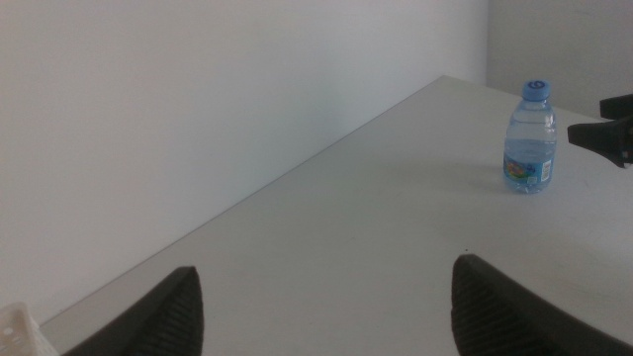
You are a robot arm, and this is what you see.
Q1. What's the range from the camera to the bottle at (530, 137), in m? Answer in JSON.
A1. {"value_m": 0.589}

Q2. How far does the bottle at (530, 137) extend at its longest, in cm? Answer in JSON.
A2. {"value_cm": 15.7}

